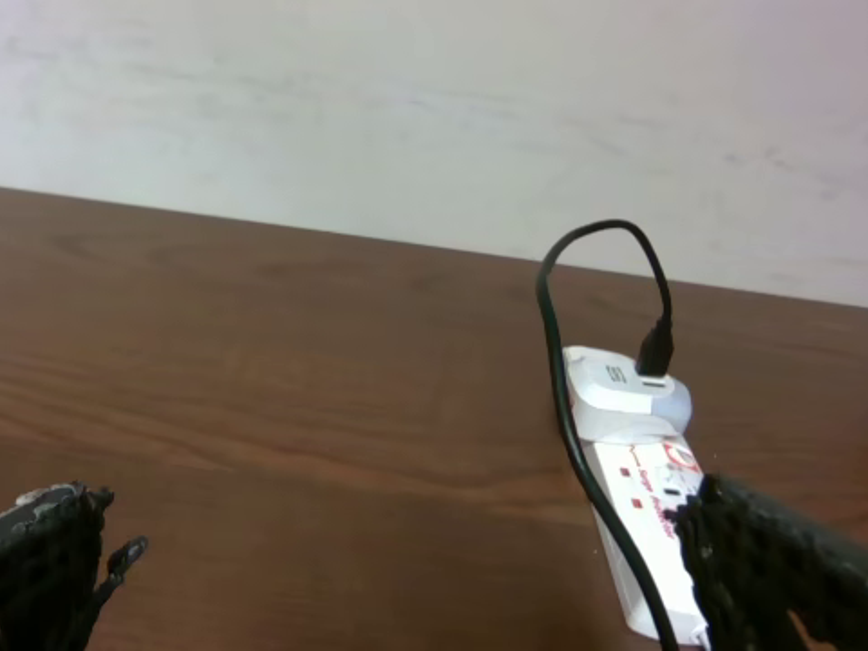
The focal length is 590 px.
Prompt: Where along the depth axis is the white adapter at <630, 407>, counting from the camera (centimetres)? Answer in a sentence.
Response: The camera is 33.2 cm from the white adapter at <630, 407>.

